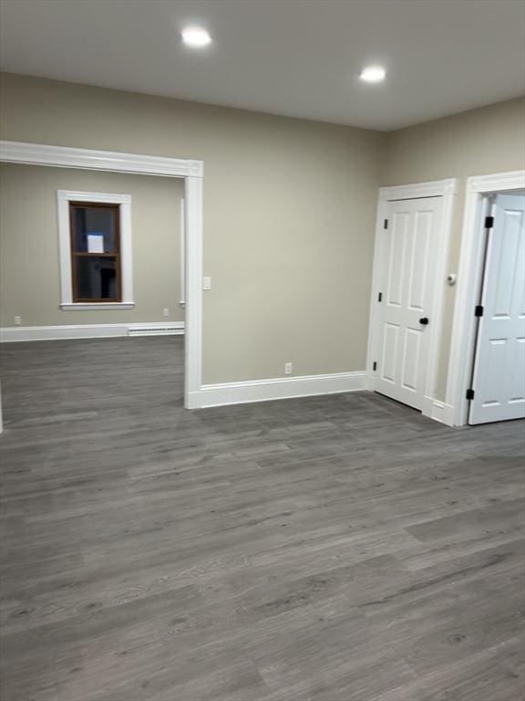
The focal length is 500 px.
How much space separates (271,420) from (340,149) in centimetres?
283

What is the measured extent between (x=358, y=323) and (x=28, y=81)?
12.4 feet

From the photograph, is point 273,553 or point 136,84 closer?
point 273,553

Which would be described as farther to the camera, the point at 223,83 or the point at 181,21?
the point at 223,83

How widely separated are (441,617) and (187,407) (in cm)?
315

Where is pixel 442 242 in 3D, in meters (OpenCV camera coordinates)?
(1.66, -1.00, 4.57)

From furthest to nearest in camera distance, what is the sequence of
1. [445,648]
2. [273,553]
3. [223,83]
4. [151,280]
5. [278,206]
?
[151,280], [278,206], [223,83], [273,553], [445,648]

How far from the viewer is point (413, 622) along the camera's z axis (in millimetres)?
2127

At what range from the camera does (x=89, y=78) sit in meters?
3.80

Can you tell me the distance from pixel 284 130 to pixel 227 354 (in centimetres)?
223

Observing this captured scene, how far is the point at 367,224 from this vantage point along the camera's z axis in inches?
211

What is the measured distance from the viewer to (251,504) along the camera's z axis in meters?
3.08

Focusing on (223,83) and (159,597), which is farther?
(223,83)

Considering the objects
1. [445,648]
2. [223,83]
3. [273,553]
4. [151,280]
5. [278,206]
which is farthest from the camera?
[151,280]

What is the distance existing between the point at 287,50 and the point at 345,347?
3150mm

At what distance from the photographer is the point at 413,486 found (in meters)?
3.38

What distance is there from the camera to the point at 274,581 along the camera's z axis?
237cm

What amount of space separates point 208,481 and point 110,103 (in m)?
3.12

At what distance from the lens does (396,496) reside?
3.25 metres

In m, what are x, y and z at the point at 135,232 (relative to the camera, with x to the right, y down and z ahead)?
(-2.15, -2.00, 8.39)

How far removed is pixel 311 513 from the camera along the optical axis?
300 cm

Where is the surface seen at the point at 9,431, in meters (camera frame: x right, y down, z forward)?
(-2.12, 0.68, 4.15)

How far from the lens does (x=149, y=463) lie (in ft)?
12.0
